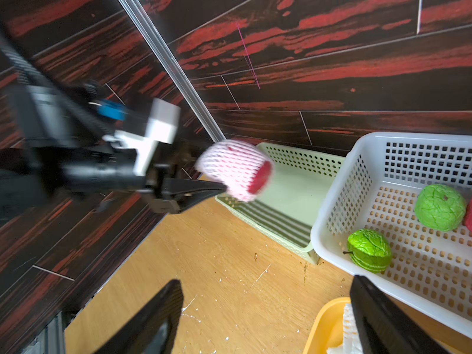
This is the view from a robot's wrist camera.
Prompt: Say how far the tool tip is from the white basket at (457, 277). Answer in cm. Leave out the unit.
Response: 35.7

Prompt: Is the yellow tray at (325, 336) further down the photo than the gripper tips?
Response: yes

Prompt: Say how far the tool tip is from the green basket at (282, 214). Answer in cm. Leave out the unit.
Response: 40.4

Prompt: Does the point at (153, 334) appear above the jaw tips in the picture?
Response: no

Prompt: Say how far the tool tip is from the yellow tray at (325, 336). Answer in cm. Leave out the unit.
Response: 26.9

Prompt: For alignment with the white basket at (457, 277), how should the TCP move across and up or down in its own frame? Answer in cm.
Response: right 28.4, down 16.7

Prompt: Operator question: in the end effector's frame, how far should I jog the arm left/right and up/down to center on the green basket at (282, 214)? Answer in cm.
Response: right 4.5, down 21.4

